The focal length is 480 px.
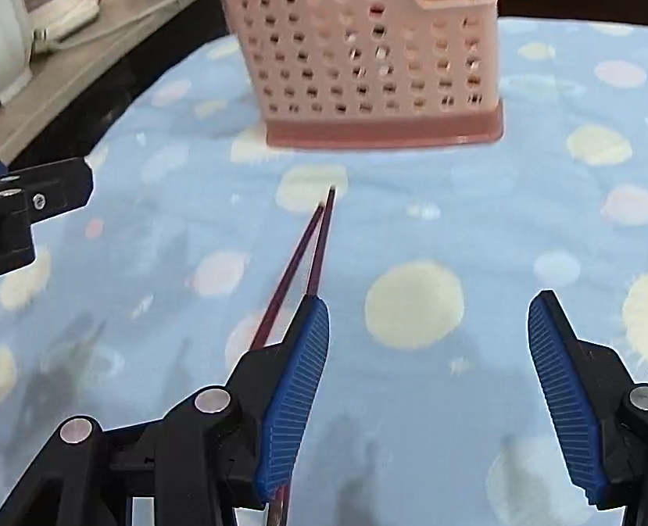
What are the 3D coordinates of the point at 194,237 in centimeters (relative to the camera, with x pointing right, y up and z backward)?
(-9.2, 1.6, -33.4)

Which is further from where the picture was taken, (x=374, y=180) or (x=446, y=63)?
(x=374, y=180)

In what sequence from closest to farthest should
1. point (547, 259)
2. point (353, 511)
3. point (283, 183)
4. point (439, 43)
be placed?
point (353, 511), point (547, 259), point (439, 43), point (283, 183)

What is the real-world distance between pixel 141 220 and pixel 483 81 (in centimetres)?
27.5

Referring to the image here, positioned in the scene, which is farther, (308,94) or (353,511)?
(308,94)

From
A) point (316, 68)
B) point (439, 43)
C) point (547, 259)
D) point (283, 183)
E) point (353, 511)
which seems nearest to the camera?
point (353, 511)

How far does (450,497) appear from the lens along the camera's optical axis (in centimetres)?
18.6

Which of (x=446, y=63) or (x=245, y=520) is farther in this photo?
(x=446, y=63)

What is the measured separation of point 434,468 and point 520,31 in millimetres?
426

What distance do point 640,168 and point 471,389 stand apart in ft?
0.627

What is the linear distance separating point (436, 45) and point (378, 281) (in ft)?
0.504

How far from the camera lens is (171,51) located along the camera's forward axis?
71.3 cm

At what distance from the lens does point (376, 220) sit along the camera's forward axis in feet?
0.981

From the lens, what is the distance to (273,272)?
29.4cm

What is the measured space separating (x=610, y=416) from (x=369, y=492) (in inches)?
5.93

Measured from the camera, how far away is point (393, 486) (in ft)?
0.645

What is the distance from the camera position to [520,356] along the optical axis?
0.217m

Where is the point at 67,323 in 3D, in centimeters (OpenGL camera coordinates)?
(-18.5, -4.8, -31.1)

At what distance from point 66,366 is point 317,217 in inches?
7.85

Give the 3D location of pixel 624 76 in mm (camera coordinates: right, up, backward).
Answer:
(256, 157, -335)

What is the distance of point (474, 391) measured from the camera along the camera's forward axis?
214 mm

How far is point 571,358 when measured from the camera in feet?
0.282

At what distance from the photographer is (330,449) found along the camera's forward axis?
0.216 meters
